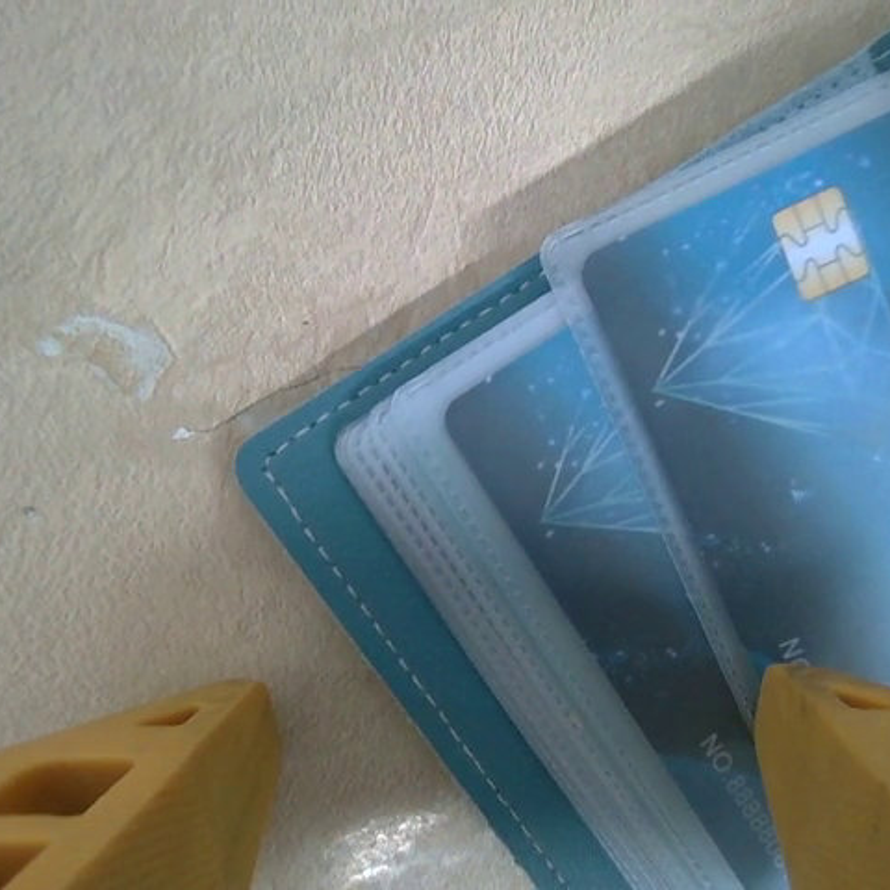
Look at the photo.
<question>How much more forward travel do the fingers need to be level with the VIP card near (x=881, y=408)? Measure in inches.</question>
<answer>0.6 in</answer>
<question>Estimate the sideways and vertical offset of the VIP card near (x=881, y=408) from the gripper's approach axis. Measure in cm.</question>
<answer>right: 4.7 cm, up: 3.6 cm</answer>
